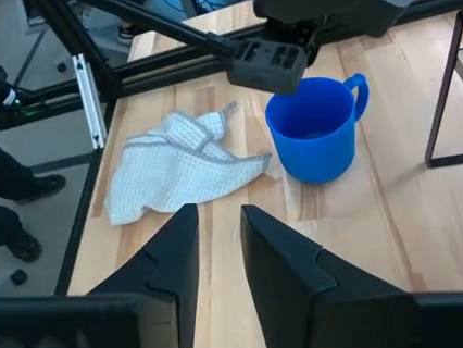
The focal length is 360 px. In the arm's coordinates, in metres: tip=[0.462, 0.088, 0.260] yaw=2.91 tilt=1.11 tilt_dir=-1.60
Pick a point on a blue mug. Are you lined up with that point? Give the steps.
Blue mug: at (312, 115)
Where the gripper would land if lowered straight down: below the picture
Error right in the picture ≈ 0.048 m
Error up in the picture ≈ 0.234 m
Picture right, in the arm's axes = (cos(yaw), sin(yaw)) = (cos(2.91), sin(2.91)) = (-0.973, 0.230)
Picture up, in the arm's axes = (-sin(yaw), cos(yaw)) = (-0.230, -0.973)
Move = error right * picture right + error up * picture up = 0.048 * (-0.973, 0.230) + 0.234 * (-0.230, -0.973) = (-0.101, -0.217) m
New position = tip + move = (0.462, 0.088) + (-0.101, -0.217) = (0.361, -0.129) m
Distance to move = sqrt((-0.101)^2 + (-0.217)^2) = 0.239 m
Lined up (within 0.02 m)? 0.239 >= 0.02, so no
